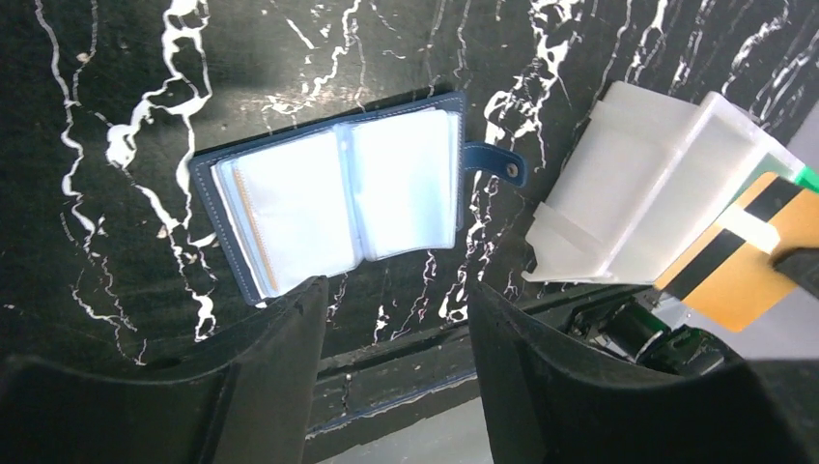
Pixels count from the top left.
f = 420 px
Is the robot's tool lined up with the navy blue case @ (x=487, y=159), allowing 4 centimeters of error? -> no
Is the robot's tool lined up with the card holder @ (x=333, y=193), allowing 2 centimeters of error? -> no
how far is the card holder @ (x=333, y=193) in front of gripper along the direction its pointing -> 9 centimeters
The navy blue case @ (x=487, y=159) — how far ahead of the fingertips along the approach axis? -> 14 centimeters
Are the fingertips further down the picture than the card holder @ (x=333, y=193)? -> yes
